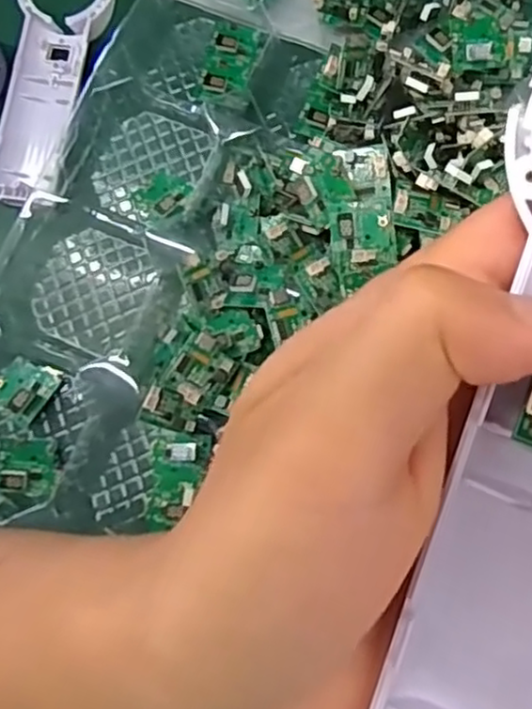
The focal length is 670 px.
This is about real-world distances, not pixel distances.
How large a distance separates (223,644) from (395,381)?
0.185 ft

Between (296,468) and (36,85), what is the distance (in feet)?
1.263

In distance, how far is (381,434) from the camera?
0.372 feet

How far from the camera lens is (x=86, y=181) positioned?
0.400 meters

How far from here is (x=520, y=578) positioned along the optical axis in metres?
0.143

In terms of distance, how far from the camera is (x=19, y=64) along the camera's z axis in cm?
41.4

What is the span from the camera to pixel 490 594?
0.478 ft

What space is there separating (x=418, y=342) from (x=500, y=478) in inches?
1.85

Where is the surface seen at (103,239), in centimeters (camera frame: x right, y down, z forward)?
(-9.1, -7.0, 39.9)

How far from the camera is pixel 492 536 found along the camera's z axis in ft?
0.468

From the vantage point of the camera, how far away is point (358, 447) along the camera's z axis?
114 millimetres

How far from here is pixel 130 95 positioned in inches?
15.47

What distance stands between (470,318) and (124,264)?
30.9 cm

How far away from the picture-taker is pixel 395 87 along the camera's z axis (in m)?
0.344

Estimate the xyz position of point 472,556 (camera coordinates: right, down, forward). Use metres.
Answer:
(0.044, 0.040, 0.144)

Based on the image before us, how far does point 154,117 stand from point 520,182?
318mm

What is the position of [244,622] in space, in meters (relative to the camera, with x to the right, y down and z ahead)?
(-0.002, 0.045, 0.128)
